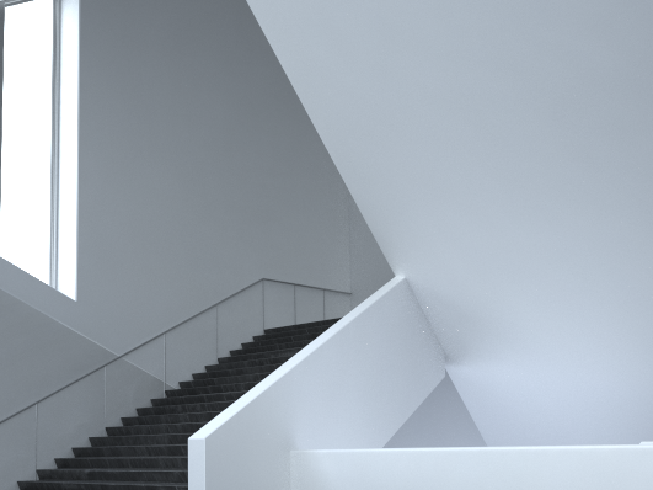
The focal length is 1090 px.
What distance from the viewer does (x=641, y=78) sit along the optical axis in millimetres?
10359

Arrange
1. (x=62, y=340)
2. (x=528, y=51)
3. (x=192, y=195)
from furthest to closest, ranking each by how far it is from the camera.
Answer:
(x=192, y=195)
(x=62, y=340)
(x=528, y=51)

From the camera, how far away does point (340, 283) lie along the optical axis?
26.0m

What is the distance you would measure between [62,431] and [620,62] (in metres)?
12.1

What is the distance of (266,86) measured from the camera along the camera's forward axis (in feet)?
80.5

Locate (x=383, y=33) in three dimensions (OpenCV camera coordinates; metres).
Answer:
(0.65, -2.41, 12.57)

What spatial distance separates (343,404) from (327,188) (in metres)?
11.8

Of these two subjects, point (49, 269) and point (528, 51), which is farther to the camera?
point (49, 269)

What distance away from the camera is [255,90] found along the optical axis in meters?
24.2

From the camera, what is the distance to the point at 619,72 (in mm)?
10495

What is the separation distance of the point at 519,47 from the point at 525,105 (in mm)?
848

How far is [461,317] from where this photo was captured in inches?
666

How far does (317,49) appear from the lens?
1373 centimetres

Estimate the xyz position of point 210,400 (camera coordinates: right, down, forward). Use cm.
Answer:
(-199, 269, 1892)

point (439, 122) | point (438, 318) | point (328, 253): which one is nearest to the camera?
point (439, 122)

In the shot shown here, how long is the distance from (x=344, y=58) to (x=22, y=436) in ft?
28.7

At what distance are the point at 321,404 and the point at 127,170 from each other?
821cm

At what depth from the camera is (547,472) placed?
10.2 m

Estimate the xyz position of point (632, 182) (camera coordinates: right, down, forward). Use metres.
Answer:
(3.31, -0.67, 11.65)

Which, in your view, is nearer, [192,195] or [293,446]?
[293,446]

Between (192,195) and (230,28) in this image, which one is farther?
(230,28)

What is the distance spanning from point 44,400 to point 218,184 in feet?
20.7

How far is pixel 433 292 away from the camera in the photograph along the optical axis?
1690cm
